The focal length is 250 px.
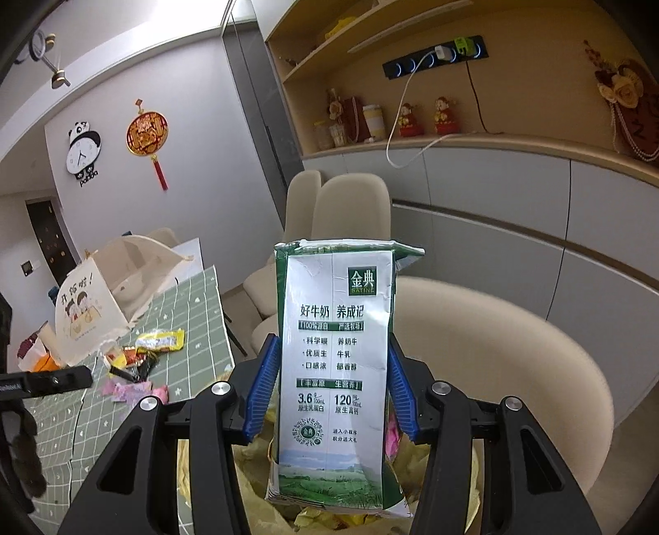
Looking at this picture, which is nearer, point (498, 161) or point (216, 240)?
point (498, 161)

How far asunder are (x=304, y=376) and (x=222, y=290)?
2.298 meters

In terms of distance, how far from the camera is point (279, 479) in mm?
84

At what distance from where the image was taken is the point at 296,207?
1.304 metres

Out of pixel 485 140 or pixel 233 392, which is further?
pixel 485 140

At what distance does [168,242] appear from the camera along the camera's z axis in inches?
55.42

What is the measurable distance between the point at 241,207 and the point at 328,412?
2169mm

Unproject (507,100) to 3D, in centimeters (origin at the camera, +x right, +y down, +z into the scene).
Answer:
(55.0, -54.8, 49.8)

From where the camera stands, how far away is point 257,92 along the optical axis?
1325 mm

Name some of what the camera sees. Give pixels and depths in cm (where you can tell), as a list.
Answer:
- cream tote bag (88, 312)
- green-and-white milk carton (336, 370): 10.3 cm
- panda clock (84, 152)

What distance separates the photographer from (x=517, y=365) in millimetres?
142

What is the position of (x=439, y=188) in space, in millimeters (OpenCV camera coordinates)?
(306, -249, 641)

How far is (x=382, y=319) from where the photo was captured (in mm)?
108

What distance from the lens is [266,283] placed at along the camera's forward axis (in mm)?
1264

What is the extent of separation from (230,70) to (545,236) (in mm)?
2373

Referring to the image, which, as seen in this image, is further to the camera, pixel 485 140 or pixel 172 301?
pixel 172 301

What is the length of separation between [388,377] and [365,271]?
0.048 metres

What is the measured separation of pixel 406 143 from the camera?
0.654 metres
